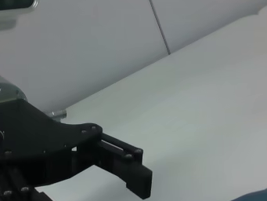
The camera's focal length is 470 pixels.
point (x=168, y=67) camera distance: 81 cm.
point (x=67, y=25) camera distance: 83 cm.
point (x=237, y=178) camera distance: 47 cm.
point (x=190, y=94) camera distance: 69 cm.
point (x=125, y=136) camera distance: 65 cm.
point (x=69, y=52) camera distance: 84 cm.
camera-to-point (x=178, y=43) distance: 90 cm.
